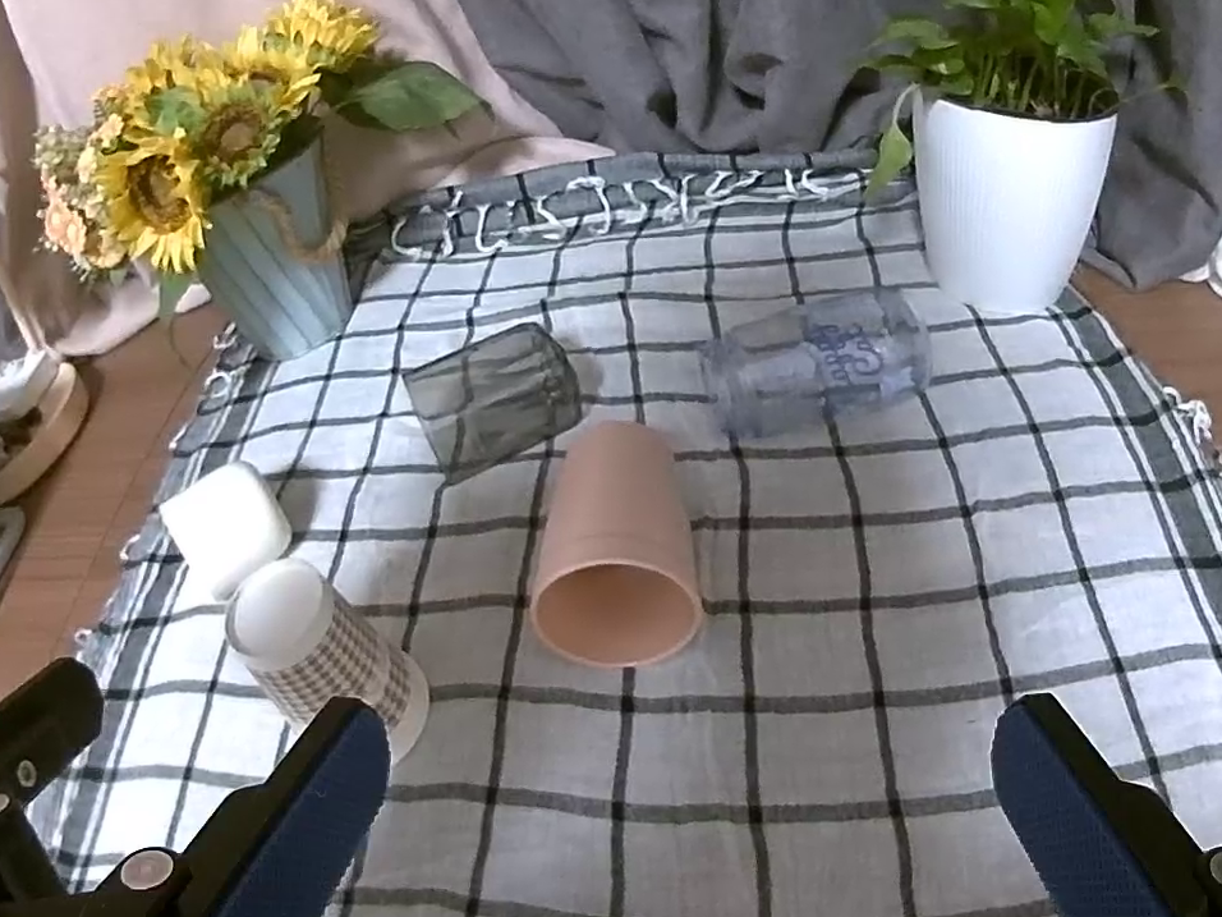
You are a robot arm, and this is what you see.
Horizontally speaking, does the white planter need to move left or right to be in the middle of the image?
left

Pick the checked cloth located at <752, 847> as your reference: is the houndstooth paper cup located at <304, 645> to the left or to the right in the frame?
left

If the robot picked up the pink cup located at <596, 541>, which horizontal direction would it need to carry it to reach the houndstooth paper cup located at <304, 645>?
left

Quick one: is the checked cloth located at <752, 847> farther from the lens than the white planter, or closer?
closer

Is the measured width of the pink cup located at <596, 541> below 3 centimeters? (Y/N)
N.

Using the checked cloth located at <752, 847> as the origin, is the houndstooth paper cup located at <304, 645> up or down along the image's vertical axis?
up

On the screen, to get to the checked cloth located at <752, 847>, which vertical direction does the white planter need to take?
down

